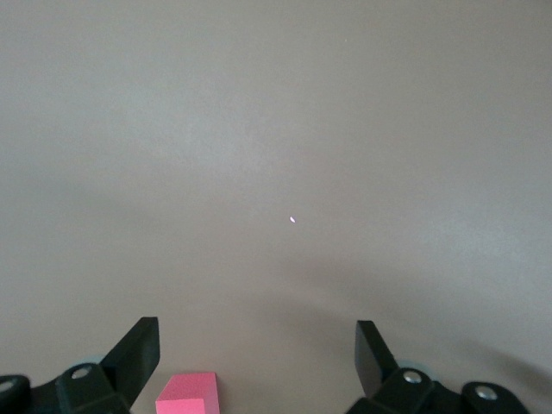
Is the pink block inside 10 centimetres of the manipulator's finger tips? Reply YES or NO.
NO.
